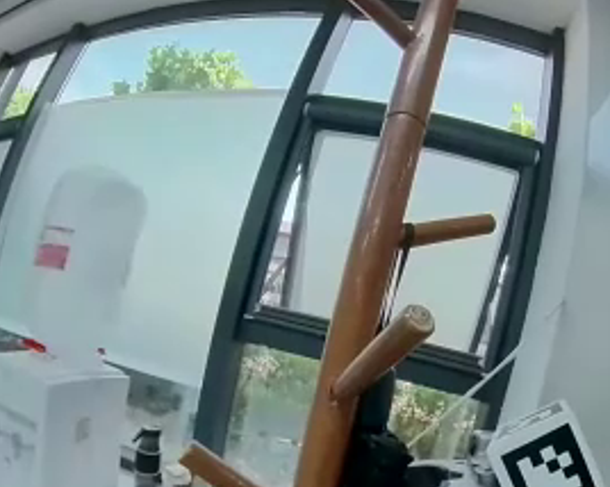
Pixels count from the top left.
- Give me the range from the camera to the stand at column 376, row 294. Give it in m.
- The camera sees the stand at column 376, row 294 at a depth of 0.222 m.
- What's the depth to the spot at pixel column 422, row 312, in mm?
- Along the camera's viewing axis, the spot at pixel column 422, row 312 is 145 mm out.
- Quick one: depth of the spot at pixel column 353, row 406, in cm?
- The distance from the camera to the spot at pixel column 353, row 406 is 20.4 cm.
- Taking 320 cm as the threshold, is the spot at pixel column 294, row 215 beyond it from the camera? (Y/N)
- N
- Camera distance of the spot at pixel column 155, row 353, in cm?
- The camera is separated from the spot at pixel column 155, row 353 by 132.0 cm.
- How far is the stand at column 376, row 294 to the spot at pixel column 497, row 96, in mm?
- The spot at pixel column 497, row 96 lies at a distance from the stand at column 376, row 294 of about 1472 mm.
